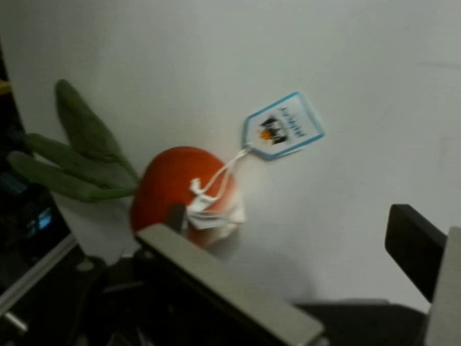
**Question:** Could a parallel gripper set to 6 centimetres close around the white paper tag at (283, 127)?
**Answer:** yes

